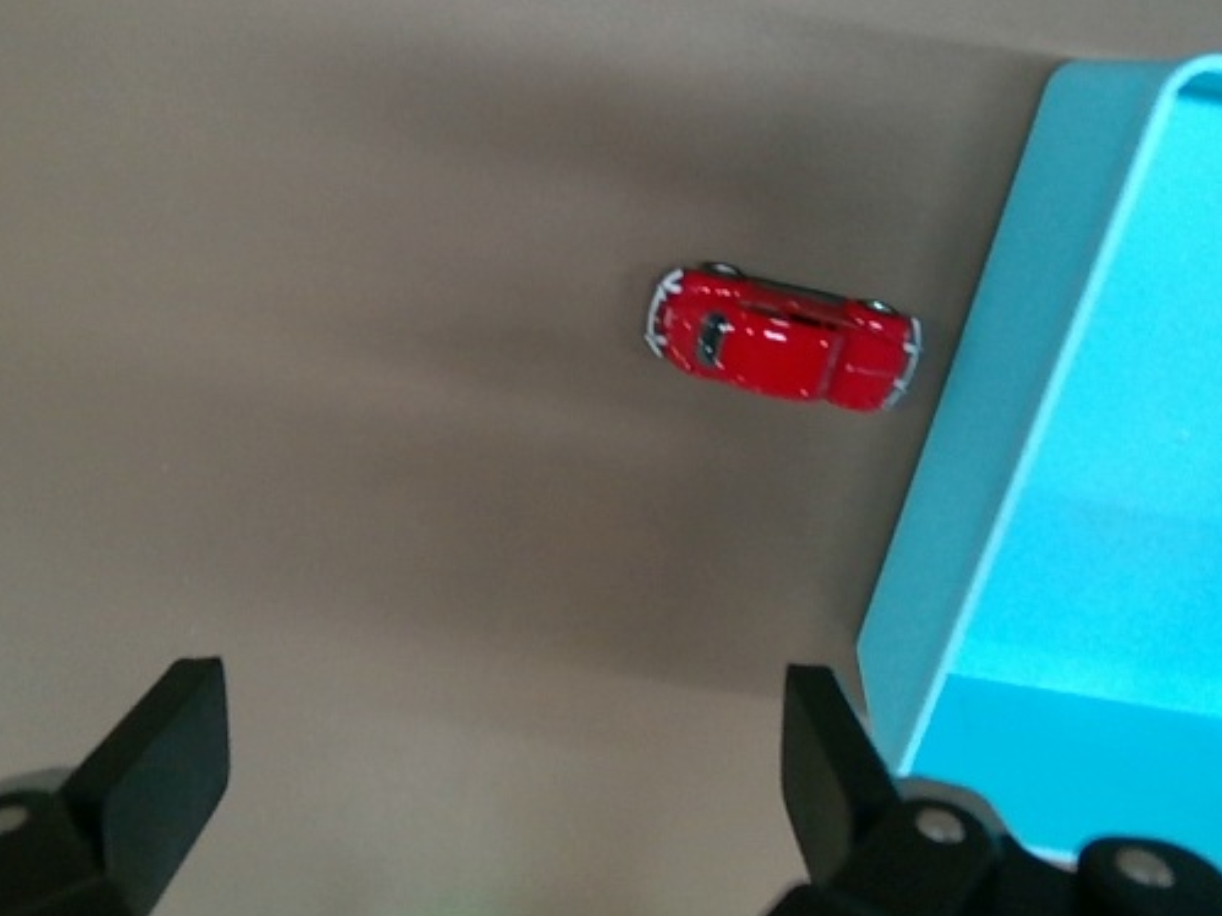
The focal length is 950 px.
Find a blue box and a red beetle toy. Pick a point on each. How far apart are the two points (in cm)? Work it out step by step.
Blue box: pixel (1159, 488), depth ≈ 44.0 cm
Red beetle toy: pixel (779, 341), depth ≈ 38.5 cm
Offset across the image ≈ 20.2 cm
Depth offset = 44.0 − 38.5 = 5.5 cm
Distance = √(offset across the image² + depth offset²) = √(20.2² + 5.5²) = 20.9 cm
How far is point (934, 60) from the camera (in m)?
0.38
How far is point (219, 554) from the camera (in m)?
0.48
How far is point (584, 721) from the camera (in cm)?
50.7
